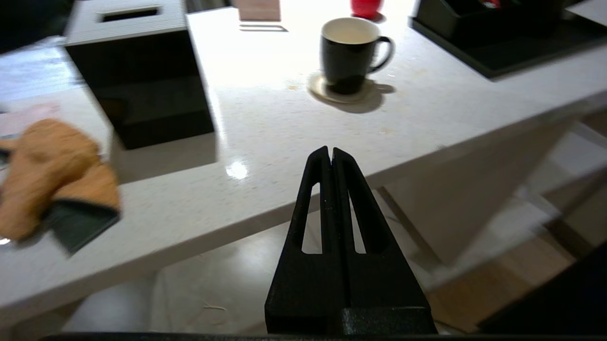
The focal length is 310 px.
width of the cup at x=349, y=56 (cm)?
9.4cm.
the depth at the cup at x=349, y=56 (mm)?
458mm.
